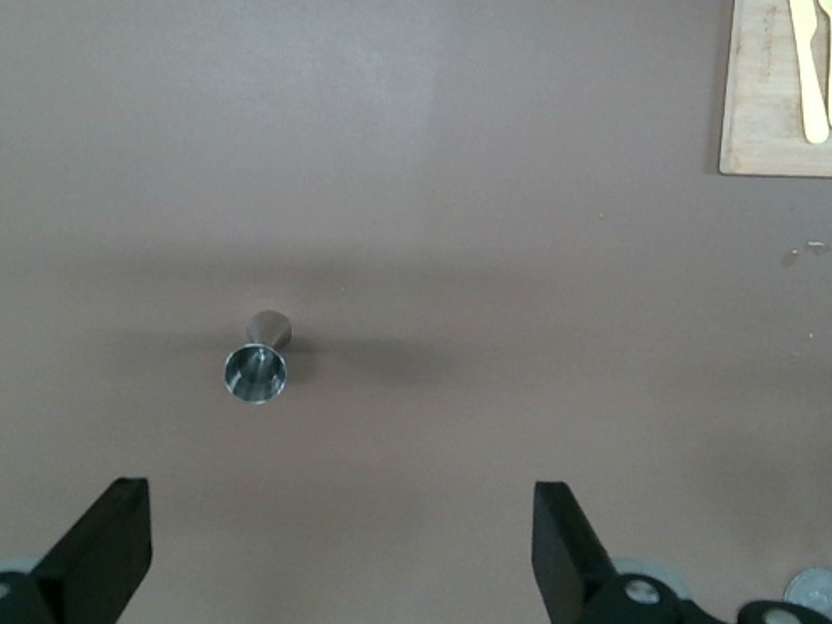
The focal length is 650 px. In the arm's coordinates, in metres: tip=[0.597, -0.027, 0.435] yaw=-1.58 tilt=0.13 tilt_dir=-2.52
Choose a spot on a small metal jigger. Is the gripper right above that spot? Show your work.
Small metal jigger: at (255, 371)
Spot straight below the gripper: (338, 222)
Offset right in the image: about -0.069 m
Offset up in the image: about -0.103 m
Image right, in the arm's axes = (cos(yaw), sin(yaw)) = (cos(-1.58), sin(-1.58)) = (-0.009, -1.000)
Image up, in the arm's axes = (-sin(yaw), cos(yaw)) = (1.000, -0.009)
Move = offset right * image right + offset up * image up = -0.069 * (-0.009, -1.000) + (-0.103) * (1.000, -0.009) = (-0.102, 0.070) m
Target = tip + move = (0.597, -0.027) + (-0.102, 0.070) = (0.495, 0.043) m
Distance to move = sqrt((-0.102)^2 + 0.070^2) = 0.124 m
Lined up (within 0.02 m)? 0.124 >= 0.02, so no
